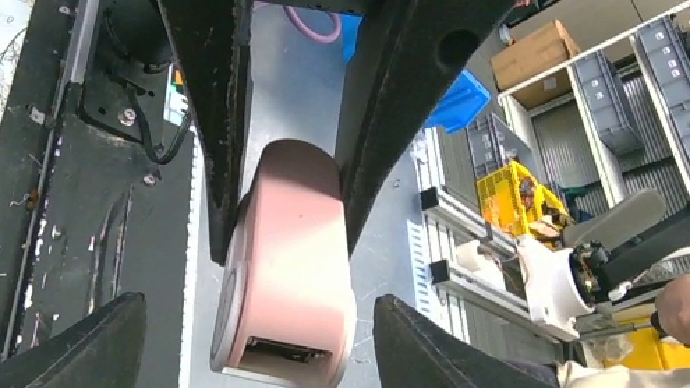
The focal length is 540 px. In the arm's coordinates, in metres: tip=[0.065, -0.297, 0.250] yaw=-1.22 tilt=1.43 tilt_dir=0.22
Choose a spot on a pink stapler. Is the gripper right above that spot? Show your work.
Pink stapler: at (286, 317)
Spot straight below the gripper: (256, 298)
Offset right in the image ≈ -0.018 m (measured parallel to the ground, though from here the point appears right of the landing spot)
Offset up in the image ≈ -0.017 m
Image right, in the arm's axes = (cos(yaw), sin(yaw)) = (cos(-1.22), sin(-1.22)) = (0.344, -0.939)
Image up, in the arm's axes = (-sin(yaw), cos(yaw)) = (0.939, 0.344)
Move = offset right · image right + offset up · image up = -0.018 · (0.344, -0.939) + (-0.017) · (0.939, 0.344) = (-0.022, 0.011) m
New position = tip + move = (0.065, -0.297) + (-0.022, 0.011) = (0.043, -0.286) m
Length of the move = √((-0.022)² + 0.011²) = 0.025 m
Lined up (within 0.02 m)? 0.025 ≥ 0.02, so no
